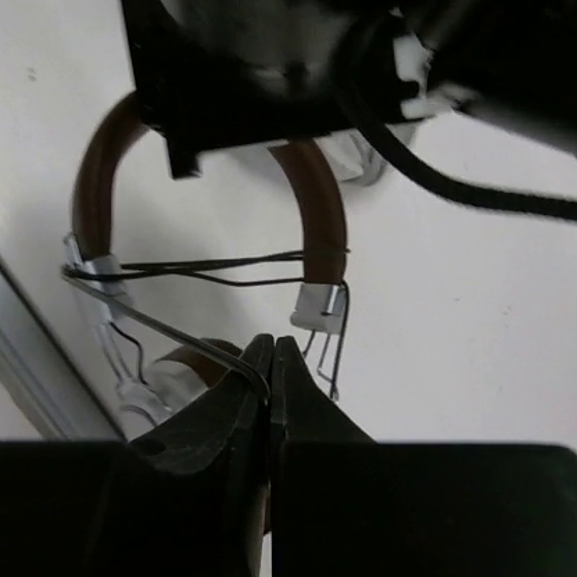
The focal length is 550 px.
TCP to the headphones along tool axis (centimetres) = 4.6
tool tip to the dark brown headband at 303,162 along axis (centimetres) = 14.3
